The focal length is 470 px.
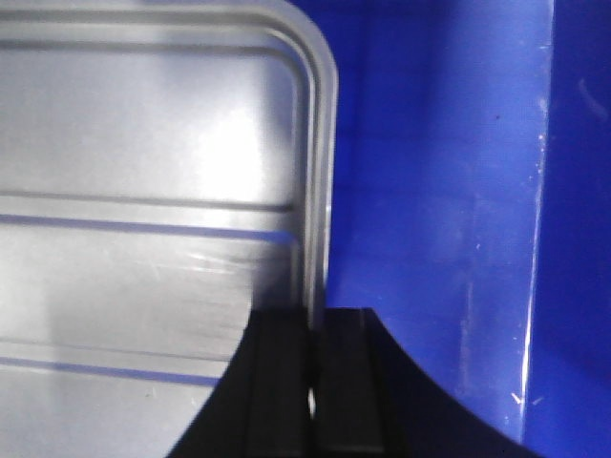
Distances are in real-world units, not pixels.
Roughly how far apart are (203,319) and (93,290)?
0.111 ft

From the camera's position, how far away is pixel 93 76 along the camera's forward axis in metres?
0.114

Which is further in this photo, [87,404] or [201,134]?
[87,404]

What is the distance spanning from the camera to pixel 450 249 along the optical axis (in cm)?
24.8

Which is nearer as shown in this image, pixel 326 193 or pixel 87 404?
pixel 326 193

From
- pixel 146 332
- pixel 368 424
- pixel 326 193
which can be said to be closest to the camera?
pixel 368 424

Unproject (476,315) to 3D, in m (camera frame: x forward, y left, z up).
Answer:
(0.247, -0.089, -0.053)

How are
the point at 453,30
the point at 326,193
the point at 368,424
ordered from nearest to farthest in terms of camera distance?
the point at 368,424, the point at 326,193, the point at 453,30

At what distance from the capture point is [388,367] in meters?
0.086

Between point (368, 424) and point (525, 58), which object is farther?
point (525, 58)

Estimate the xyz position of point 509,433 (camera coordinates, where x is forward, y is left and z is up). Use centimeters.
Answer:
(23.7, -10.1, -11.0)

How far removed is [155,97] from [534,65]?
207mm

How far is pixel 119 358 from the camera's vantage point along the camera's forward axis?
0.136 m

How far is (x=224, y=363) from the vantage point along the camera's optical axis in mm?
131

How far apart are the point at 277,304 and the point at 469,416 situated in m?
0.056

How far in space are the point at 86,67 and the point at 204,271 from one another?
0.057m

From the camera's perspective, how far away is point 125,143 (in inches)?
4.58

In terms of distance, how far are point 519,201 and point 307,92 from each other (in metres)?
0.180

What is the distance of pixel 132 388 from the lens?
0.449ft

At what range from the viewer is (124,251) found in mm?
130

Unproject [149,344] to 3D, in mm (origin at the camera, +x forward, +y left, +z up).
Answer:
(134, 44, -37)

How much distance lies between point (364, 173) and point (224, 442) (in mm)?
190

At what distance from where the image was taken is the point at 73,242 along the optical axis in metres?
0.131
